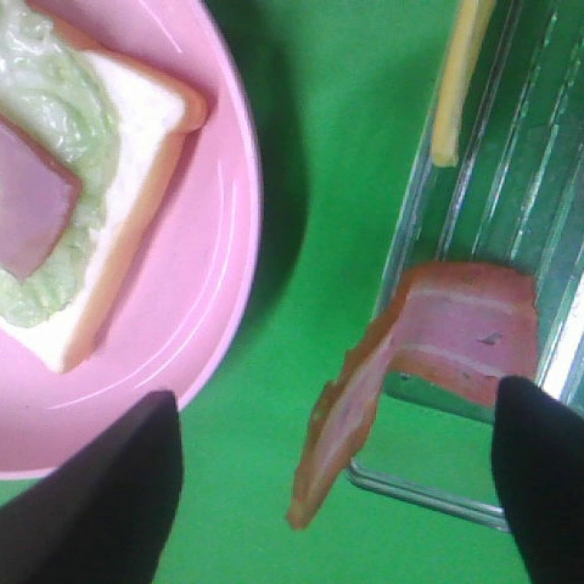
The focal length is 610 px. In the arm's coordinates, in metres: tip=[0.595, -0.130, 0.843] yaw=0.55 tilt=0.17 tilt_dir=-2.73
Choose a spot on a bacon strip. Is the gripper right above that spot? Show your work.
Bacon strip: pixel (6, 195)
Going straight down, the gripper lands at: (331, 417)
Offset right in the picture ≈ -0.111 m
Offset up in the picture ≈ 0.027 m
Picture right, in the arm's axes = (cos(yaw), sin(yaw)) = (cos(0.55), sin(0.55)) = (0.853, 0.523)
Picture up, in the arm's axes = (-sin(yaw), cos(yaw)) = (-0.523, 0.853)
Move = offset right × picture right + offset up × picture up = -0.111 × (0.853, 0.523) + 0.027 × (-0.523, 0.853) = (-0.109, -0.035) m
New position = tip + move = (0.595, -0.130) + (-0.109, -0.035) = (0.486, -0.165) m
Distance to move = √((-0.109)² + (-0.035)²) = 0.114 m
Lined up (within 0.02 m)? 0.114 ≥ 0.02, so no
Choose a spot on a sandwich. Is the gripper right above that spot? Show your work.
Sandwich: pixel (39, 242)
Going straight down, the gripper lands at: (331, 417)
Offset right in the picture ≈ -0.104 m
Offset up in the picture ≈ 0.012 m
Picture right, in the arm's axes = (cos(yaw), sin(yaw)) = (cos(0.55), sin(0.55)) = (0.853, 0.523)
Picture up, in the arm's axes = (-sin(yaw), cos(yaw)) = (-0.523, 0.853)
Move = offset right × picture right + offset up × picture up = -0.104 × (0.853, 0.523) + 0.012 × (-0.523, 0.853) = (-0.095, -0.044) m
New position = tip + move = (0.595, -0.130) + (-0.095, -0.044) = (0.500, -0.174) m
Distance to move = √((-0.095)² + (-0.044)²) = 0.105 m
Lined up (within 0.02 m)? 0.105 ≥ 0.02, so no
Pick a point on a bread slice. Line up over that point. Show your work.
Bread slice: pixel (158, 108)
Going straight down, the gripper lands at: (331, 417)
Offset right in the picture ≈ -0.064 m
Offset up in the picture ≈ 0.054 m
Picture right, in the arm's axes = (cos(yaw), sin(yaw)) = (cos(0.55), sin(0.55)) = (0.853, 0.523)
Picture up, in the arm's axes = (-sin(yaw), cos(yaw)) = (-0.523, 0.853)
Move = offset right × picture right + offset up × picture up = -0.064 × (0.853, 0.523) + 0.054 × (-0.523, 0.853) = (-0.083, 0.013) m
New position = tip + move = (0.595, -0.130) + (-0.083, 0.013) = (0.512, -0.117) m
Distance to move = √((-0.083)² + 0.013²) = 0.084 m
Lined up before the move (within 0.02 m)? 0.084 ≥ 0.02, so no
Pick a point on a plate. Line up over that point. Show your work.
Plate: pixel (15, 419)
Going straight down, the gripper lands at: (331, 417)
Offset right in the picture ≈ -0.131 m
Offset up in the picture ≈ -0.062 m
Picture right, in the arm's axes = (cos(yaw), sin(yaw)) = (cos(0.55), sin(0.55)) = (0.853, 0.523)
Picture up, in the arm's axes = (-sin(yaw), cos(yaw)) = (-0.523, 0.853)
Move = offset right × picture right + offset up × picture up = -0.131 × (0.853, 0.523) + (-0.062) × (-0.523, 0.853) = (-0.079, -0.121) m
New position = tip + move = (0.595, -0.130) + (-0.079, -0.121) = (0.516, -0.251) m
Distance to move = √((-0.079)² + (-0.121)²) = 0.145 m
Lined up before the move (within 0.02 m)? 0.145 ≥ 0.02, so no
